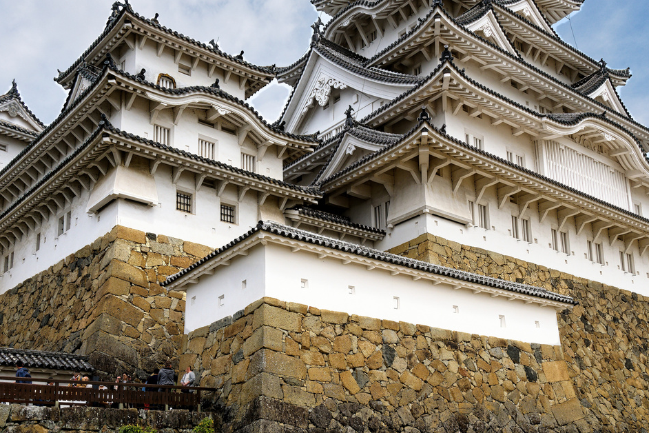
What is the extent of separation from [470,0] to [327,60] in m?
7.29

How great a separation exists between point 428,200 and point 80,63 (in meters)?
13.4

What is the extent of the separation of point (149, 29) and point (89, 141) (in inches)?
233

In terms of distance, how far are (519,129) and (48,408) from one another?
19.3 meters

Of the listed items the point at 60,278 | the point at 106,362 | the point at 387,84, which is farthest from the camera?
the point at 387,84

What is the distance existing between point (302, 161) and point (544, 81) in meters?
10.6

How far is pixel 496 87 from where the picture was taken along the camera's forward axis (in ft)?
99.0

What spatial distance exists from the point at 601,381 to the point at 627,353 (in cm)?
281

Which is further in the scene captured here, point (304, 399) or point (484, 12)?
point (484, 12)

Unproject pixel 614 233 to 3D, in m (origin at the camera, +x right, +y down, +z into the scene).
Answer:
(11.27, 0.65, 29.59)

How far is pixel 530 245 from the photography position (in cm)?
2618

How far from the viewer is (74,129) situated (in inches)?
901

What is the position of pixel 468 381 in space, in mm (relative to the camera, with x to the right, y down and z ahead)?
(3381, 3876, 17938)

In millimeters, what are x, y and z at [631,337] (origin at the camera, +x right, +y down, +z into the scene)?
(11360, 4465, 28195)

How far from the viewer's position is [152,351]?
64.3 feet

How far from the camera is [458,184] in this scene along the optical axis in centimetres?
2424

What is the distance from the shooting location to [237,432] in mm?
14676

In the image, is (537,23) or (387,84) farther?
(537,23)

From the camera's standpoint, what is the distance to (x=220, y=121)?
77.5 ft

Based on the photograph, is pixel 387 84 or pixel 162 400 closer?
pixel 162 400

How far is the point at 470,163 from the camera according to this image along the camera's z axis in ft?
77.8

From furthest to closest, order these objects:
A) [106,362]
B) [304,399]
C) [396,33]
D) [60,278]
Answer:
[396,33], [60,278], [106,362], [304,399]

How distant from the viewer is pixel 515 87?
30.9 meters
